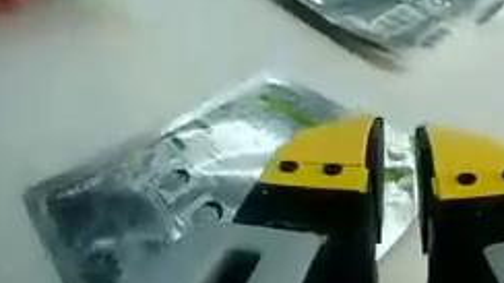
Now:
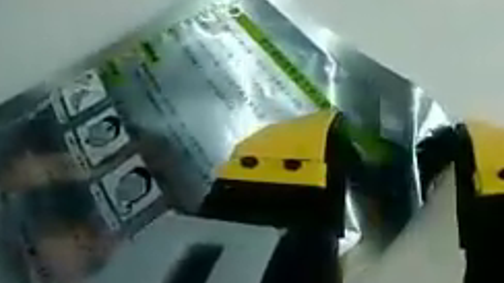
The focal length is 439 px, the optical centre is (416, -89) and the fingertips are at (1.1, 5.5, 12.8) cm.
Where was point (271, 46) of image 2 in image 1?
[298, 120]
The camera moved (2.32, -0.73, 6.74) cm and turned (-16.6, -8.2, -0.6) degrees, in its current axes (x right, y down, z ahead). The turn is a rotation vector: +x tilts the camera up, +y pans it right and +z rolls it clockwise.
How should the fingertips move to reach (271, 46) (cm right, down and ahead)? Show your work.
In image 1: (298, 120)
Lens distortion: significant, but it mostly cancels in the depth
Corrected for the turn = (298, 120) rotated by (16.6, 8.2, 0.6) degrees = (369, -25)
Parallax in x = 369 - 271 = 98 px
Pixels from centre = 369 - 416 = -47 px
Depth = (focal length · move right - pixels from centre · move ahead) / parallax = (439 · 2.32 - (-47) · 6.74) / 98 = (1018.48 - (-316.78)) / 98 = 1335.26 / 98 = 13.6 cm
Right of the camera ≈ -4.9 cm
Down from the camera ≈ 4.6 cm
Offset = (right, down, depth) - fingertips = (-4.9, 4.6, 13.6) - (1.1, 5.5, 12.8) = (-6.0, -0.9, 0.8) cm
Between the fingers? no
